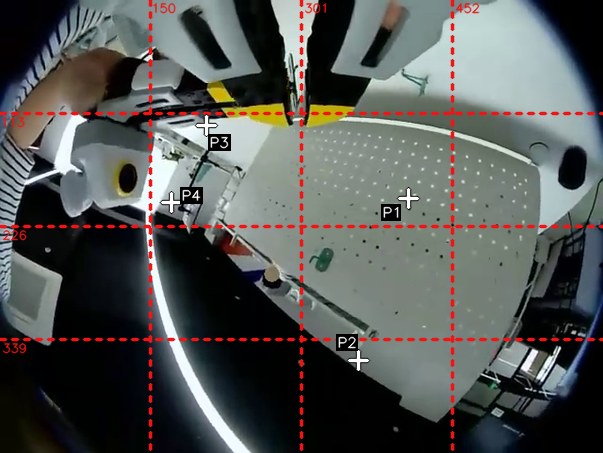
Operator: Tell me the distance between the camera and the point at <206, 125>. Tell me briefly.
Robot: It's about 1.0 metres away.
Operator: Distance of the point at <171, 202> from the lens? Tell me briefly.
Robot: Estimated at 4.4 metres.
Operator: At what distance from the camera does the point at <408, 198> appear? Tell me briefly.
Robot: Estimated at 0.3 metres.
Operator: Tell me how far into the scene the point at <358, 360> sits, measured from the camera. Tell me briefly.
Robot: It's roughly 2.3 metres from the lens.
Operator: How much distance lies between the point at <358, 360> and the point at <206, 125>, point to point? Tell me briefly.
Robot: Looks like 3.2 metres.
